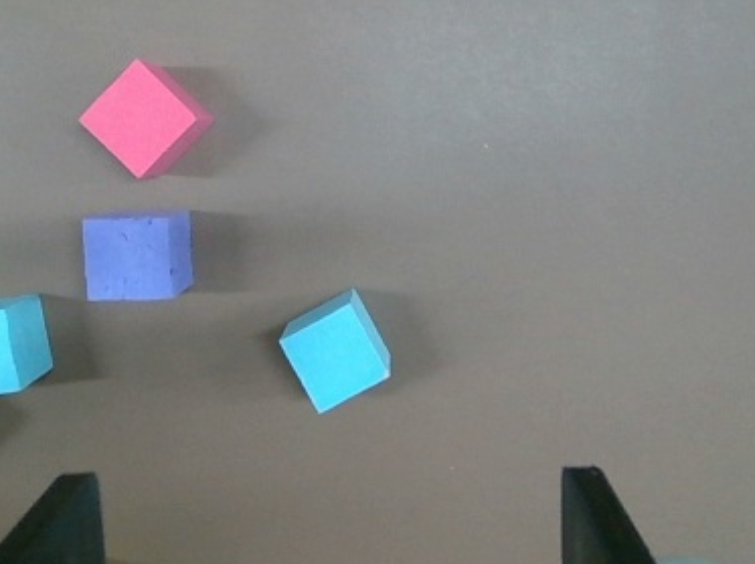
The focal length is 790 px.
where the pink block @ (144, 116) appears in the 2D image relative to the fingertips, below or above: above
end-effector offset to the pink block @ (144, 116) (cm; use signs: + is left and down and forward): (15, -7, 39)
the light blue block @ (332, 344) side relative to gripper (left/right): left
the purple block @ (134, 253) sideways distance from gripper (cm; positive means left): 16
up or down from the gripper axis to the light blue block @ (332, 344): down
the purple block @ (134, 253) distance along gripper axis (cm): 39
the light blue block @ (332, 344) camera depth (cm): 56
